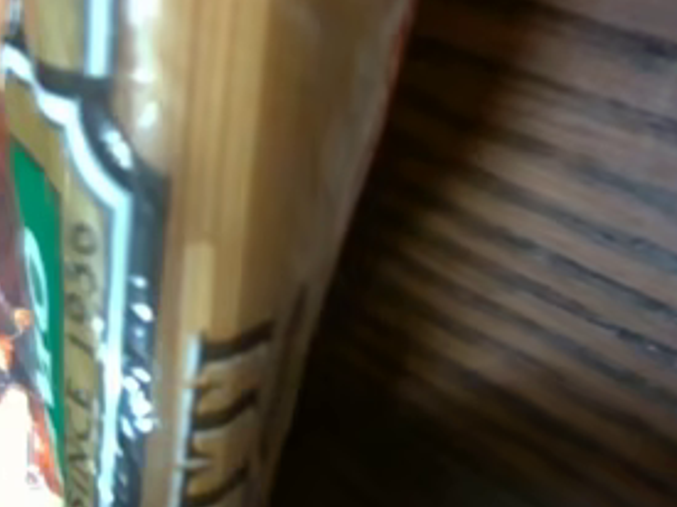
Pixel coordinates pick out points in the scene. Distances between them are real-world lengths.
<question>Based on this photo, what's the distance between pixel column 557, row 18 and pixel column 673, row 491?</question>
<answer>47 millimeters</answer>
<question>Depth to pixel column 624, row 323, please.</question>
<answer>84 millimeters</answer>
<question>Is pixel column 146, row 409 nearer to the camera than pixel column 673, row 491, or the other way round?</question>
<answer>pixel column 146, row 409</answer>
